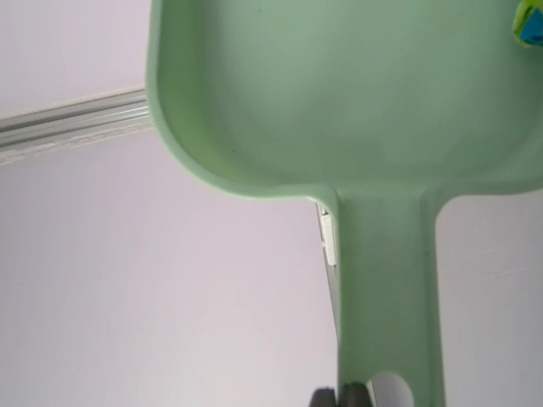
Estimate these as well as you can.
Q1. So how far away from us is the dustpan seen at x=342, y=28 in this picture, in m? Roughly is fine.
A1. 0.14 meters

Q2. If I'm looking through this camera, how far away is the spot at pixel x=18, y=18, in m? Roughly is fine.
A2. 0.50 meters

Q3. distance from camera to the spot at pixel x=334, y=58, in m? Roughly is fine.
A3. 0.14 meters

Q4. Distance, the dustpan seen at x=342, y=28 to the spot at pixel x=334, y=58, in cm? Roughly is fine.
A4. 1 centimeter

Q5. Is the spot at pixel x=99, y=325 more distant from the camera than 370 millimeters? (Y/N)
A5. Y

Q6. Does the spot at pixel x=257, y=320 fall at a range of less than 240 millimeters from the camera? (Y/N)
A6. N

